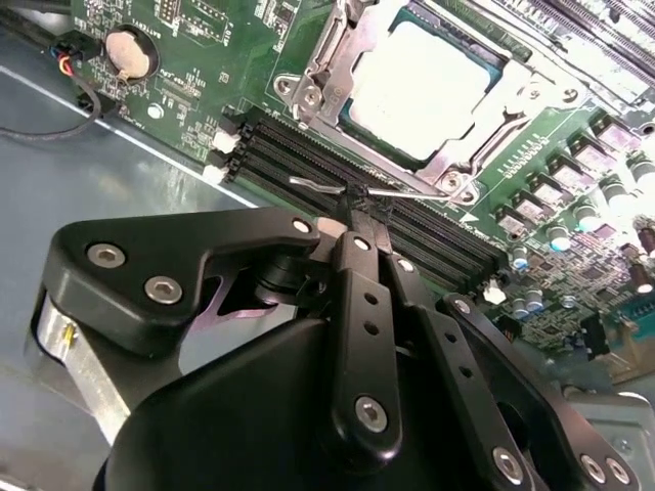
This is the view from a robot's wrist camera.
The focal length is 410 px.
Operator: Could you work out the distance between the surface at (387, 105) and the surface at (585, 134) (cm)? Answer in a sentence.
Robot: It comes to 7.6 centimeters.
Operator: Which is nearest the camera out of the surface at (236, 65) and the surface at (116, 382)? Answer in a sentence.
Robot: It looks like the surface at (116, 382) is nearer.
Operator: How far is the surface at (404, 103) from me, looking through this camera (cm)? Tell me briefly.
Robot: Approximately 15.5 centimeters.
